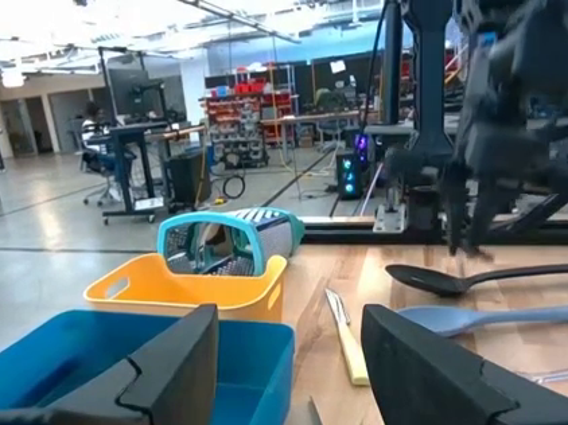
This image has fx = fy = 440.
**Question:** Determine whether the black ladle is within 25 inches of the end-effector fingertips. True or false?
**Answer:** true

